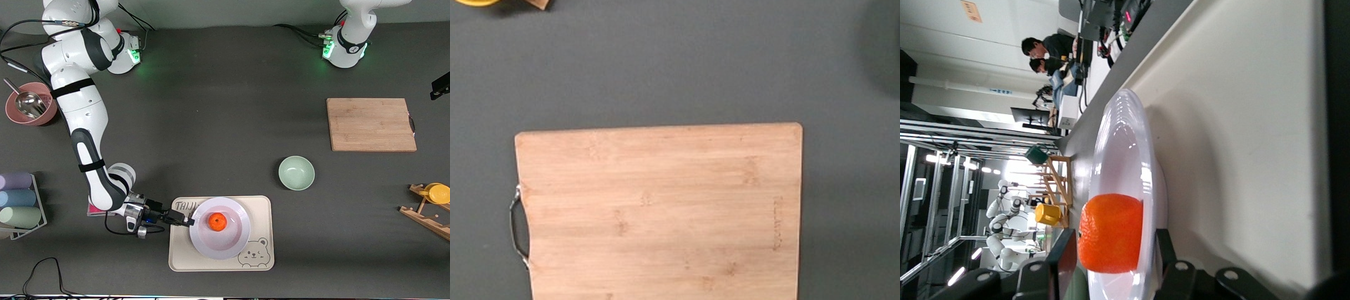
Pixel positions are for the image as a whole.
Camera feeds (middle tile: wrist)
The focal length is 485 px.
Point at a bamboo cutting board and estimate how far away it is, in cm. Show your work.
Position in the image: (659, 220)
Edges: (527, 225), (800, 218)
Span in the image = sqrt((800 - 527)^2 + (225 - 218)^2) = 273 px
Real span: about 32.8 cm
Depth = focal length * real span / span in the image = 485 * 32.8 / 273 = 58.3 cm
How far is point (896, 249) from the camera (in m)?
0.592
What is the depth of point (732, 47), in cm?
54.3
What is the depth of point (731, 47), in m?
0.543
